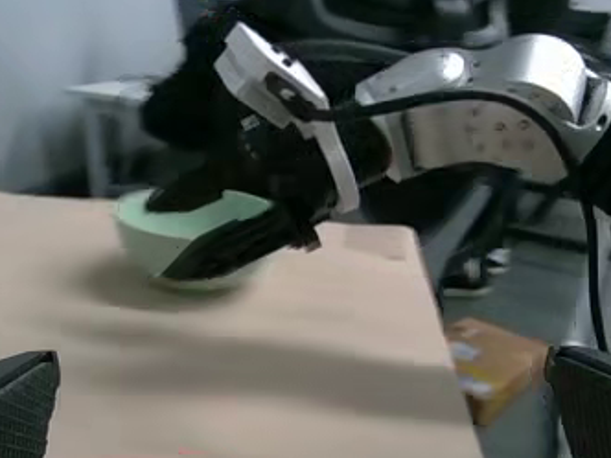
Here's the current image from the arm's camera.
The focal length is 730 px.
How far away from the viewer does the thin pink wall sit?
I'd need a view that shows the thin pink wall, and this one doesn't.

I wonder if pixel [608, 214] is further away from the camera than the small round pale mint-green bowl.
Nope

